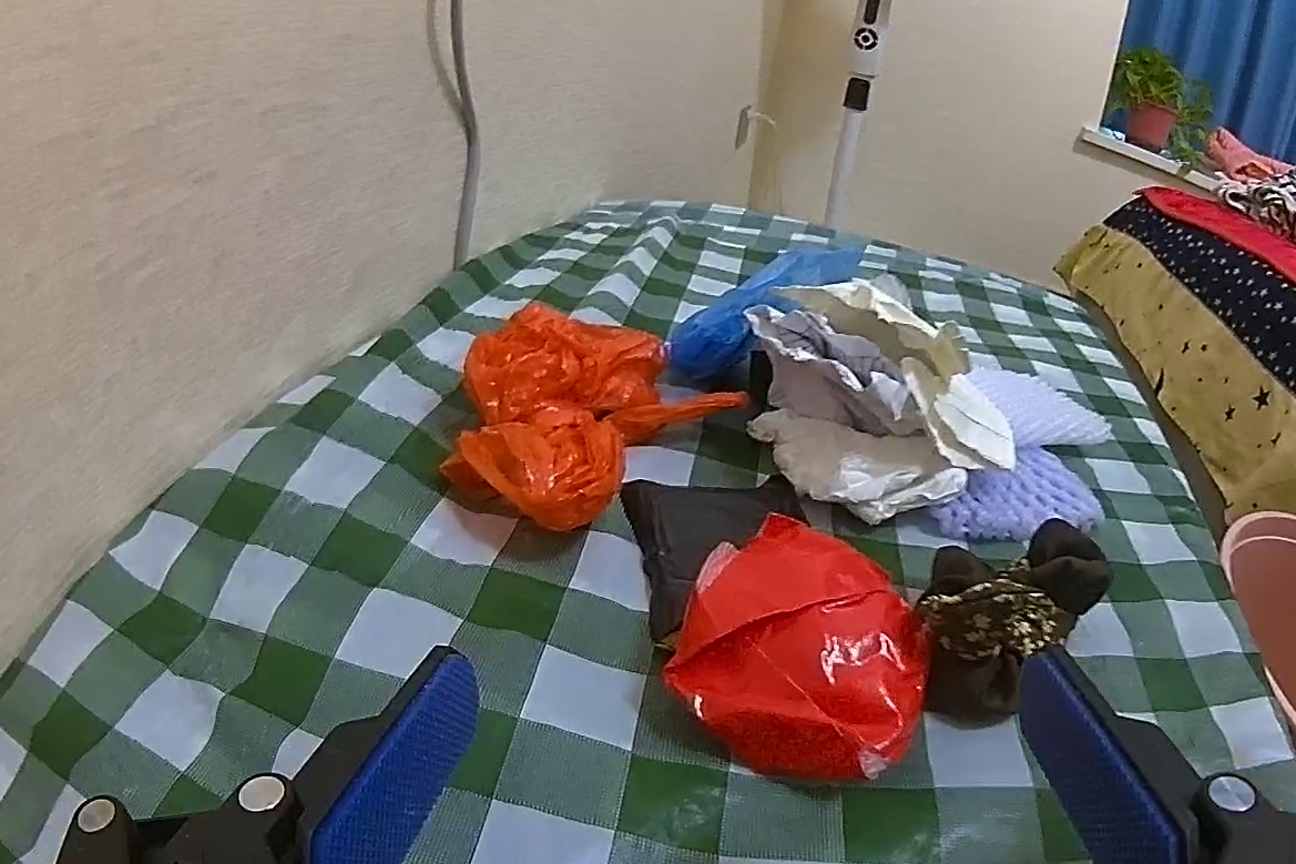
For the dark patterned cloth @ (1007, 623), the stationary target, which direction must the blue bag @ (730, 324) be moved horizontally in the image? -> right
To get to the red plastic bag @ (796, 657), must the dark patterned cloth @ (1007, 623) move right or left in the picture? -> left
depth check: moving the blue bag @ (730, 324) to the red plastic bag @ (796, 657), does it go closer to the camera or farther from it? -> closer
